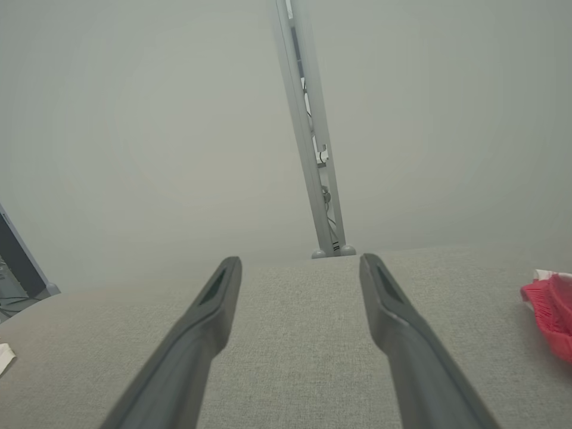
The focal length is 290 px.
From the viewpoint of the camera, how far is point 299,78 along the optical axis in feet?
2.06

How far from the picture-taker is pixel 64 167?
2.635 feet

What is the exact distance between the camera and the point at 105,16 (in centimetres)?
65.0

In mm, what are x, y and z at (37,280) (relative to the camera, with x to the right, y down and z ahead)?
(-1323, 353, 1555)

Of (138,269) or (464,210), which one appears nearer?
(464,210)

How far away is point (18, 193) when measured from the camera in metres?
0.86

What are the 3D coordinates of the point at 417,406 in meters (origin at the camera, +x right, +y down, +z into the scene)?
(0.028, 0.042, 0.059)

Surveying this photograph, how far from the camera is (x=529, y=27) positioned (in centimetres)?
50.4

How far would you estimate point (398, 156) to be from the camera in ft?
2.07

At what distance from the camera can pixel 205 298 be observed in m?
0.09

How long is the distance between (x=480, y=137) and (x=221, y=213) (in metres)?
0.60

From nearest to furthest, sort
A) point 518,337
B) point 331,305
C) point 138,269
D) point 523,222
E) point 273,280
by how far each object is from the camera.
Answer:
point 518,337
point 331,305
point 273,280
point 523,222
point 138,269

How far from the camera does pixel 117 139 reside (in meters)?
0.75

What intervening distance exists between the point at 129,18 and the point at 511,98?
77.7 centimetres

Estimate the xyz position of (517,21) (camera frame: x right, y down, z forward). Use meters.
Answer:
(0.402, -0.336, 0.506)

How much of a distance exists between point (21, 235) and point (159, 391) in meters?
1.18

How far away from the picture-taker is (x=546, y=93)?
531mm

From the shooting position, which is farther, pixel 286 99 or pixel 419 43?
pixel 286 99

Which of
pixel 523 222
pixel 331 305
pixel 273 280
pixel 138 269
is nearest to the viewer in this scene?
pixel 331 305

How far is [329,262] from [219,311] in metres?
0.38

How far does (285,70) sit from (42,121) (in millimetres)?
632

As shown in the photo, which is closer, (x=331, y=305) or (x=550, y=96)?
(x=331, y=305)

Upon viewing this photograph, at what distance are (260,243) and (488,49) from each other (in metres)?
0.62
